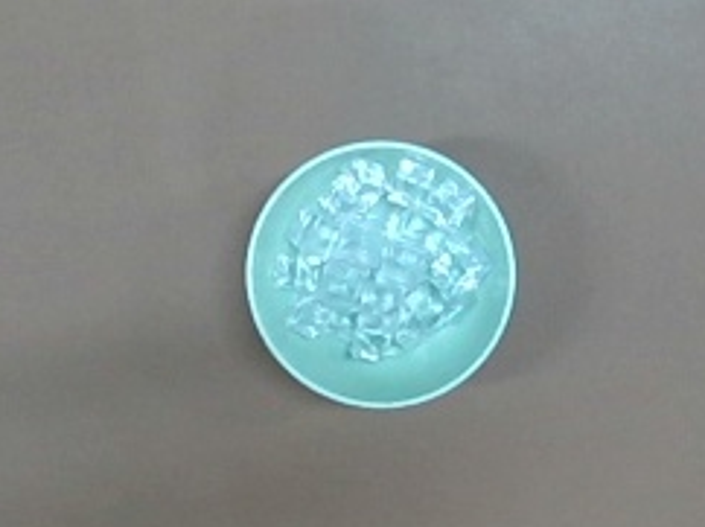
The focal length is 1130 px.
I need the width of the pale green bowl.
Answer:
13.7 cm
What depth does the camera see the pale green bowl at?
Answer:
59.2 cm
